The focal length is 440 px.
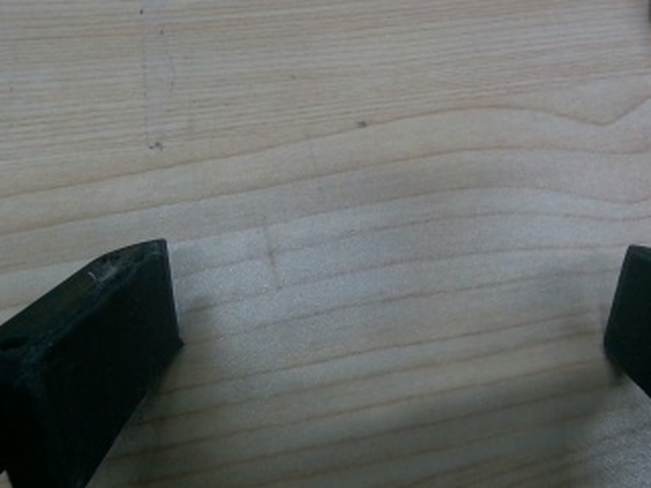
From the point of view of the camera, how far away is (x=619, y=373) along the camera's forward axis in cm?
8.9

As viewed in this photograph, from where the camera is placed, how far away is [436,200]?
10.9 cm

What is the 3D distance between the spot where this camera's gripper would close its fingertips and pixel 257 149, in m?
0.047

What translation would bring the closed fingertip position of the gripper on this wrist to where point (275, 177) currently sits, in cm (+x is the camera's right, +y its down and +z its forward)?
(-2.9, -2.4, 0.1)

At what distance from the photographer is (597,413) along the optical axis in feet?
0.283

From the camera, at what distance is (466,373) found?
91mm

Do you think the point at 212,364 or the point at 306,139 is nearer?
the point at 212,364

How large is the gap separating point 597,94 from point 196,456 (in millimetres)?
137

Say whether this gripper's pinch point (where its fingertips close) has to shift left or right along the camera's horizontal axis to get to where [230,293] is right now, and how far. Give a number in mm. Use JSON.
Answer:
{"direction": "left", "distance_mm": 37}

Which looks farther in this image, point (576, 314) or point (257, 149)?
point (257, 149)

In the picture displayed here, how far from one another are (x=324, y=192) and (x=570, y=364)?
6.8cm

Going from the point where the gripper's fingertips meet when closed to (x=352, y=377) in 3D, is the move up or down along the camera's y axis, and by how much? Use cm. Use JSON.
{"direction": "down", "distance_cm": 2.0}

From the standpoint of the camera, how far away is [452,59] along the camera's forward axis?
12.8 cm

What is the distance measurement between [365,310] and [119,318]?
49 mm

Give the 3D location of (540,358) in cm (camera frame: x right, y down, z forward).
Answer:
(4.6, 2.5, 9.1)

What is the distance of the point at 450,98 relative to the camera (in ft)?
0.400

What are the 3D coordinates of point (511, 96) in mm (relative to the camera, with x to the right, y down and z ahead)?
(53, -42, 122)

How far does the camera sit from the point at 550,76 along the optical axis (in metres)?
0.124

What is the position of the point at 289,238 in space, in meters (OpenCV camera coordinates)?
(-0.008, -0.001, 0.106)

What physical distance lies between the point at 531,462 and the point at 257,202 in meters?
0.082

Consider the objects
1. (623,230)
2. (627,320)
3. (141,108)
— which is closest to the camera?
(627,320)

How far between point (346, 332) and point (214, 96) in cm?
7.6

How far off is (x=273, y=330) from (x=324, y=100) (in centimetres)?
6.5

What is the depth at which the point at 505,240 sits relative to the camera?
10.3 centimetres

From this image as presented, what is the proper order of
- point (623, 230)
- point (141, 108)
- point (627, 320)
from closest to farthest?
1. point (627, 320)
2. point (623, 230)
3. point (141, 108)

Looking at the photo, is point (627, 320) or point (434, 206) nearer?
point (627, 320)

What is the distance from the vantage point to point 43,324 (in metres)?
0.060
